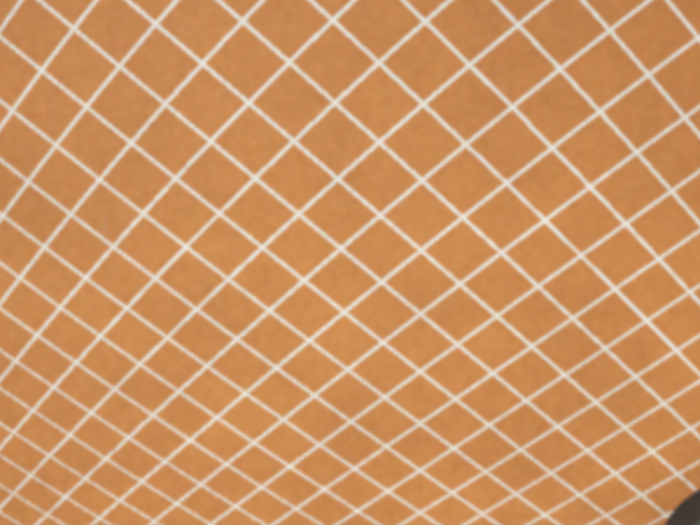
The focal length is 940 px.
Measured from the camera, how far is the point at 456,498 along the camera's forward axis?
42.9cm

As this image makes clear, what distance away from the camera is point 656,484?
412 millimetres

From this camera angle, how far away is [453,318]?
36.8cm

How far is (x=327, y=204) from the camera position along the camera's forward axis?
13.53 inches

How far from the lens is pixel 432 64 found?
308mm

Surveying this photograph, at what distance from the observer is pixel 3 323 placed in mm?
391

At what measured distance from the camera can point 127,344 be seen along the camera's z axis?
39.2 cm
